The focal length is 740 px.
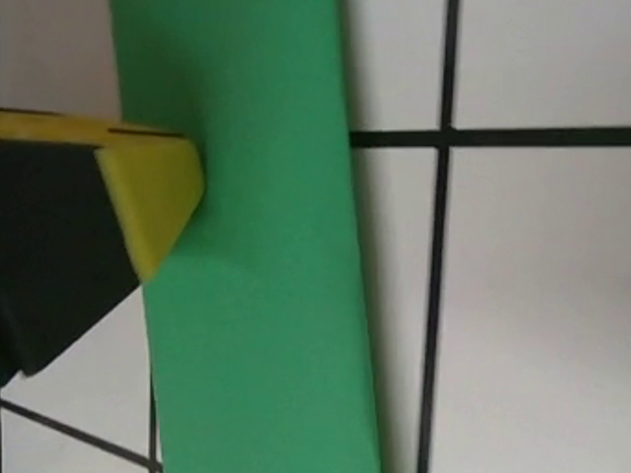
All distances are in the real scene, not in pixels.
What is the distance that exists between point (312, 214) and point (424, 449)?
0.063 m

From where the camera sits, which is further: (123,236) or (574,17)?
(123,236)

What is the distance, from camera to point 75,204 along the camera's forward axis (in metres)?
0.171

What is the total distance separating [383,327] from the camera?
0.171 meters

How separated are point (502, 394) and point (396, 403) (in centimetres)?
2.8

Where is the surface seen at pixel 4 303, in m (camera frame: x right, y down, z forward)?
(-0.070, 0.015, 0.169)

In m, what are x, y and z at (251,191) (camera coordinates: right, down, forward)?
(-0.017, -0.011, 0.198)

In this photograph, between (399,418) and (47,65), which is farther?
(47,65)

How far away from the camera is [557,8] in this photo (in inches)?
5.66

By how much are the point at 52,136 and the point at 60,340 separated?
4.8cm

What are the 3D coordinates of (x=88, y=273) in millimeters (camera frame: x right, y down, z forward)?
(-53, 9, 177)

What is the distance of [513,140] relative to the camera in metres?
0.150

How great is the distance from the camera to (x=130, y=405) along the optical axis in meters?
0.237

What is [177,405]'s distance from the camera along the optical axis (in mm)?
221

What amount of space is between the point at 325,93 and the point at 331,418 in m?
0.080

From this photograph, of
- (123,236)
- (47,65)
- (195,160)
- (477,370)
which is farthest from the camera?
(47,65)

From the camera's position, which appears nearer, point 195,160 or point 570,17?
point 570,17

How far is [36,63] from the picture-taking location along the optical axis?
269 mm

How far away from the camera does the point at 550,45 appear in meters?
0.145

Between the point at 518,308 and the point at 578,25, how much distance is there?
5.6 cm

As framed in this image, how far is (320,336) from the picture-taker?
0.182 metres

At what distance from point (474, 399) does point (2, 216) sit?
4.31 inches

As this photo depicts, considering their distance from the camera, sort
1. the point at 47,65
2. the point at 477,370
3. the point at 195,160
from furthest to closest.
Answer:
the point at 47,65 → the point at 195,160 → the point at 477,370
